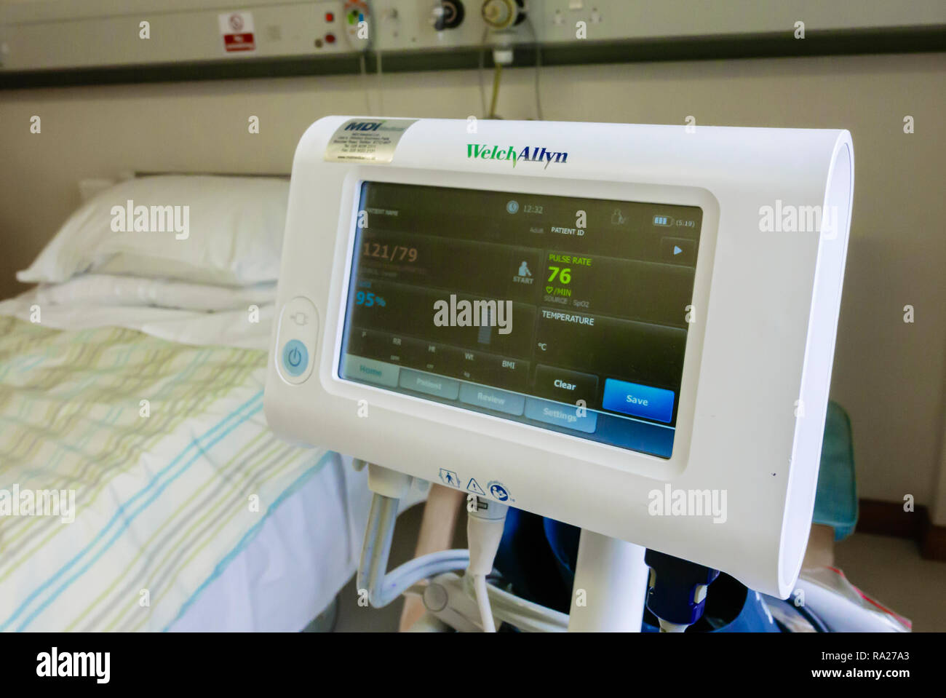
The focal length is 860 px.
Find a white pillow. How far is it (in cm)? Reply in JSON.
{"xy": [173, 232], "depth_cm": 121.4}
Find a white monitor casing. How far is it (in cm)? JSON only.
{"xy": [724, 338], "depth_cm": 33.3}
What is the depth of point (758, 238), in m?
0.33
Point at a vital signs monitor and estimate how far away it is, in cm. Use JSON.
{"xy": [573, 319], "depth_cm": 37.9}
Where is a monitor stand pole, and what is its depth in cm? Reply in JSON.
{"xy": [608, 586], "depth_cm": 40.9}
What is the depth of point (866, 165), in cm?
105.5
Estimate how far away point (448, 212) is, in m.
0.41
